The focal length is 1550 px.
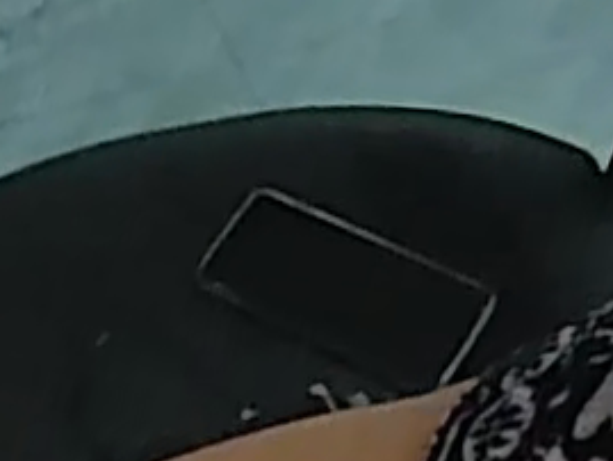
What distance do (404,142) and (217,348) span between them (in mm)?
205

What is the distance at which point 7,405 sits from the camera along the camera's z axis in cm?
88.6

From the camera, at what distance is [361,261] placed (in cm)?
96.6

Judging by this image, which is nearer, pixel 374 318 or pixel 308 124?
pixel 374 318

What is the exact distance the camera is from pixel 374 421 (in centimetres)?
37.4

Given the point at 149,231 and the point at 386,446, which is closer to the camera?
the point at 386,446

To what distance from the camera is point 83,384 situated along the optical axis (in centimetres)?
89.8

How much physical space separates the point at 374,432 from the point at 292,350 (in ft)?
1.835

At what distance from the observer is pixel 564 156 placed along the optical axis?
101.9 centimetres

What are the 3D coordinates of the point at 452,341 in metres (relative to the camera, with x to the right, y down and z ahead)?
(0.088, 0.067, 0.939)

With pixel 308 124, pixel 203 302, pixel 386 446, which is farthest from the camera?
pixel 308 124

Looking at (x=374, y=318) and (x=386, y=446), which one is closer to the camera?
(x=386, y=446)

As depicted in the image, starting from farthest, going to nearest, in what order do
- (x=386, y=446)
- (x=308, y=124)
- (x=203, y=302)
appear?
(x=308, y=124) > (x=203, y=302) > (x=386, y=446)

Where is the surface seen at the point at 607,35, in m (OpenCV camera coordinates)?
(0.331, -0.214, 1.713)

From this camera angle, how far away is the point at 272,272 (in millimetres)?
953

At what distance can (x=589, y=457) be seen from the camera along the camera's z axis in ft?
0.968

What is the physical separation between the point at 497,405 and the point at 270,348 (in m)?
0.607

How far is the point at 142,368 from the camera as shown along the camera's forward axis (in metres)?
0.908

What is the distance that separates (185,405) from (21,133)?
94.5 centimetres

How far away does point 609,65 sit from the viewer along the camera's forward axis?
1702 mm

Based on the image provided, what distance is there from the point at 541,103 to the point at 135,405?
0.977m

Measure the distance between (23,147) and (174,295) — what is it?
91.6 cm

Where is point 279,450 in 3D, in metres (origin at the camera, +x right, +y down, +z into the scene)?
(-0.007, 0.054, 0.380)
